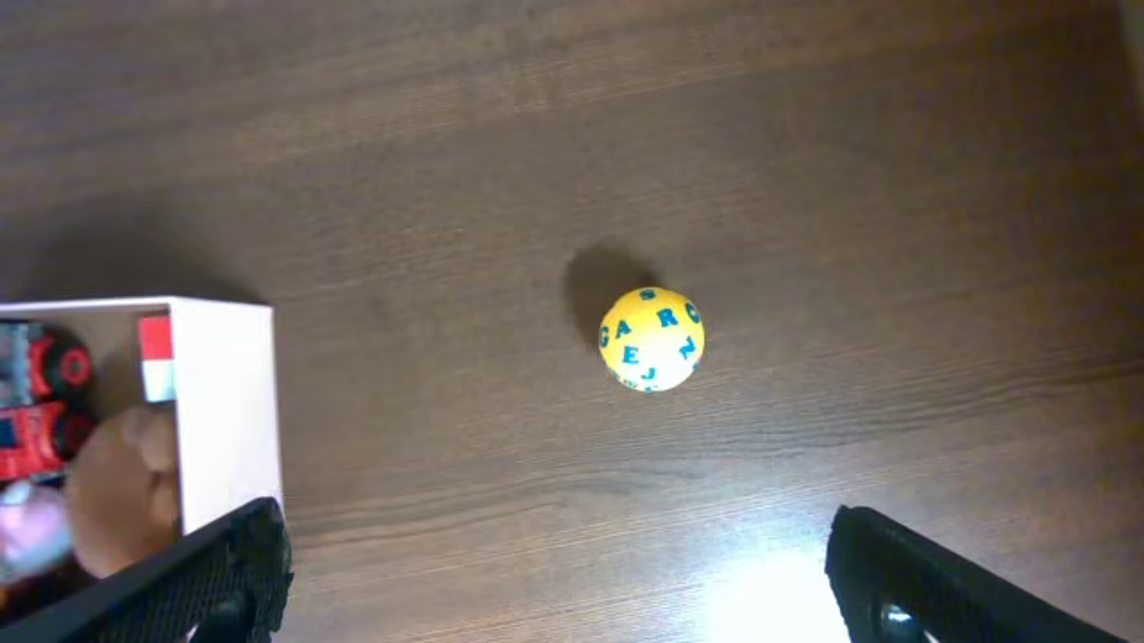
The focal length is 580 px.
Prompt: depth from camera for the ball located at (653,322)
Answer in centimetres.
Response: 34.3 centimetres.

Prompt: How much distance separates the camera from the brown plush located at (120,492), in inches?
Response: 12.7 inches.

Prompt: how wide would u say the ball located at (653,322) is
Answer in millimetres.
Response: 63 millimetres.

